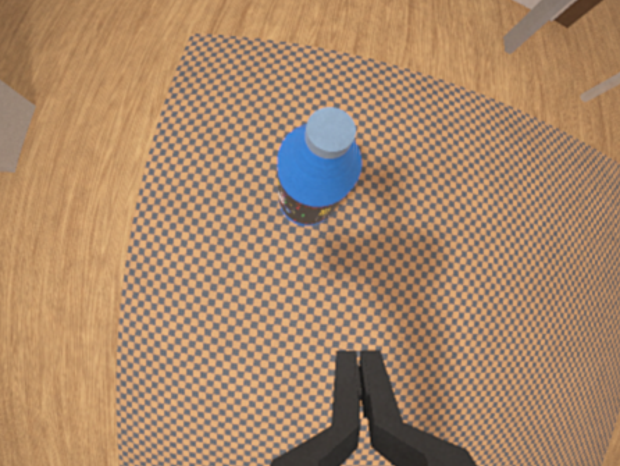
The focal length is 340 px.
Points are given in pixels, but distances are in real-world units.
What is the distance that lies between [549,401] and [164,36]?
1.76 m

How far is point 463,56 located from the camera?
4.449 feet

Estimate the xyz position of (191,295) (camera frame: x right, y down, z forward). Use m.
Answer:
(-0.138, 0.070, 0.370)

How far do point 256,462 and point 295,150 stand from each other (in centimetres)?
36.5

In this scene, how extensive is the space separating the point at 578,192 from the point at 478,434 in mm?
419

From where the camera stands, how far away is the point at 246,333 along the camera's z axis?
0.37m

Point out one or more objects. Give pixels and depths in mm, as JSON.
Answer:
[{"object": "bottle", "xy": [316, 170], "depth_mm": 227}]

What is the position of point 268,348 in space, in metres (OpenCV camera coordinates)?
(-0.048, 0.131, 0.370)

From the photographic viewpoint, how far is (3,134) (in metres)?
0.99

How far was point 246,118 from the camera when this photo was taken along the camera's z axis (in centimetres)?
40.0

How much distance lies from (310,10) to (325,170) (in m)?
1.46

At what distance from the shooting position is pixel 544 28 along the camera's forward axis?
1.46 m

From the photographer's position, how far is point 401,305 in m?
0.39

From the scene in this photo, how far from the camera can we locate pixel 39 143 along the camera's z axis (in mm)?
1149

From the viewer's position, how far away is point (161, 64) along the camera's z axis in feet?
4.04
